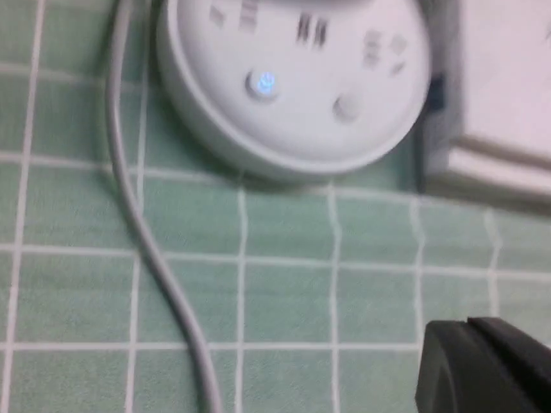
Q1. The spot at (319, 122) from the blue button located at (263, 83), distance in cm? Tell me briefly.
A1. Roughly 3 cm.

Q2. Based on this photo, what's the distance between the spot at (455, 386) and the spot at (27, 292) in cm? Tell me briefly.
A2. About 19 cm.

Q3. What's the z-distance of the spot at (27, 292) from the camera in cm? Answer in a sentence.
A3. The depth is 23 cm.

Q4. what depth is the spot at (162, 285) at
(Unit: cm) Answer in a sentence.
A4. It's 26 cm away.

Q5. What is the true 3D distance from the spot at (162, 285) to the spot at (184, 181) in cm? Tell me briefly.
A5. Looks like 5 cm.

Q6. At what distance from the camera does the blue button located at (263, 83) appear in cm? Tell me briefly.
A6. 26 cm.

